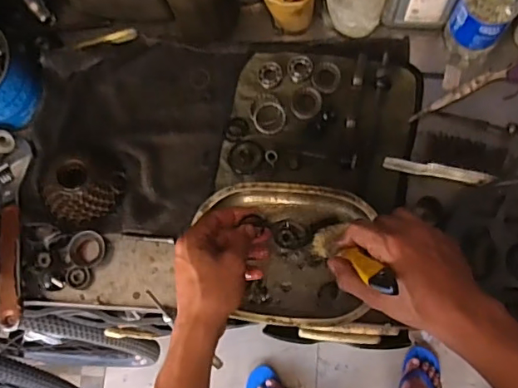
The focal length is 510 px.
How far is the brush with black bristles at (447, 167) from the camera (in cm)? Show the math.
Edges: (384, 159), (497, 178)
Actual size ≈ 13.5 cm
Size in pixels = sqrt((497 - 384)^2 + (178 - 159)^2) = 115 px
Depth = focal length * actual size / size in pixels = 510 * 13.5 / 115 = 59.9 cm
